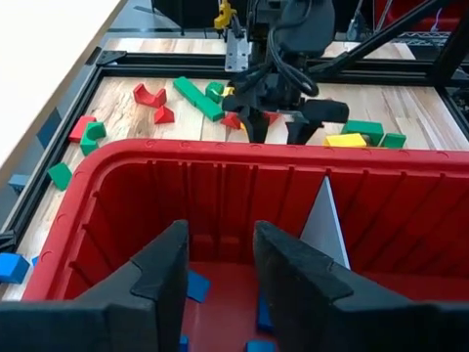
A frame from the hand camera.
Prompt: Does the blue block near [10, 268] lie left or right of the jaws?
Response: That's left.

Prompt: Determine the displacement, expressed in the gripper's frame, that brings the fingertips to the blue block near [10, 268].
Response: The gripper should go 24.6 cm to the left, 19.2 cm down and 24.4 cm forward.

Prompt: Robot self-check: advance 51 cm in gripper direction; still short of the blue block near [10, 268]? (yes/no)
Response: no

